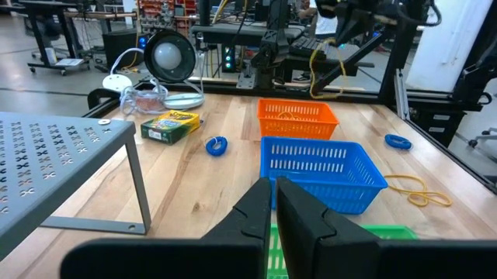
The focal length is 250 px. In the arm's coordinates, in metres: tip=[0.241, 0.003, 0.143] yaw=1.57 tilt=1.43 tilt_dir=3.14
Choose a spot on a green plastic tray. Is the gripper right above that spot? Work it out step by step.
Green plastic tray: pixel (394, 232)
Going straight down, the gripper lands: below the picture
Gap right in the picture ≈ 0.130 m
Gap up in the picture ≈ 0.080 m
Picture right, in the arm's axes = (cos(yaw), sin(yaw)) = (cos(1.57), sin(1.57)) = (0.001, 1.000)
Picture up, in the arm's axes = (-sin(yaw), cos(yaw)) = (-1.000, 0.001)
Move = gap right × picture right + gap up × picture up = 0.130 × (0.001, 1.000) + 0.080 × (-1.000, 0.001) = (-0.080, 0.130) m
Goal = tip + move = (0.241, 0.003) + (-0.080, 0.130) = (0.161, 0.133) m
Length of the move = √((-0.080)² + 0.130²) = 0.153 m
Lined up (within 0.02 m)? 0.153 ≥ 0.02, so no
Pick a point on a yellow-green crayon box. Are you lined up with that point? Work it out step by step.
Yellow-green crayon box: pixel (168, 128)
Going straight down, the gripper lands: below the picture
Gap right in the picture ≈ -0.159 m
Gap up in the picture ≈ 0.337 m
Picture right, in the arm's axes = (cos(yaw), sin(yaw)) = (cos(1.57), sin(1.57)) = (0.001, 1.000)
Picture up, in the arm's axes = (-sin(yaw), cos(yaw)) = (-1.000, 0.001)
Move = gap right × picture right + gap up × picture up = -0.159 × (0.001, 1.000) + 0.337 × (-1.000, 0.001) = (-0.337, -0.159) m
Goal = tip + move = (0.241, 0.003) + (-0.337, -0.159) = (-0.096, -0.156) m
Length of the move = √((-0.337)² + (-0.159)²) = 0.373 m
Lined up (within 0.02 m)? 0.373 ≥ 0.02, so no
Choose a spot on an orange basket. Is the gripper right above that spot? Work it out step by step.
Orange basket: pixel (287, 119)
Going straight down, the gripper lands: below the picture
Gap right in the picture ≈ 0.061 m
Gap up in the picture ≈ 0.337 m
Picture right, in the arm's axes = (cos(yaw), sin(yaw)) = (cos(1.57), sin(1.57)) = (0.001, 1.000)
Picture up, in the arm's axes = (-sin(yaw), cos(yaw)) = (-1.000, 0.001)
Move = gap right × picture right + gap up × picture up = 0.061 × (0.001, 1.000) + 0.337 × (-1.000, 0.001) = (-0.337, 0.061) m
Goal = tip + move = (0.241, 0.003) + (-0.337, 0.061) = (-0.096, 0.064) m
Length of the move = √((-0.337)² + 0.061²) = 0.342 m
Lined up (within 0.02 m)? 0.342 ≥ 0.02, so no
